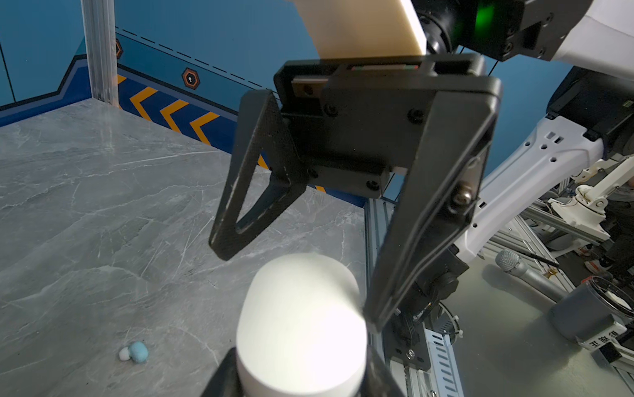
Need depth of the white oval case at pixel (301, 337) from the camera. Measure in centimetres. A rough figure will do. 8
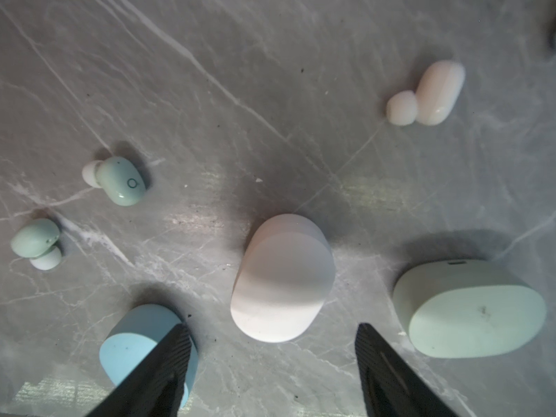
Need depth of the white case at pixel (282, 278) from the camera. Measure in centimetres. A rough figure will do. 10
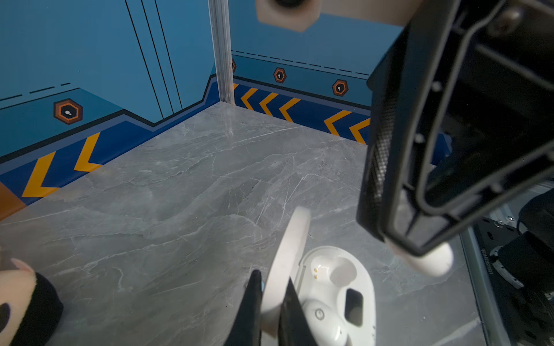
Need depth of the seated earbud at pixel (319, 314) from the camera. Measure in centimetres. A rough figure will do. 9
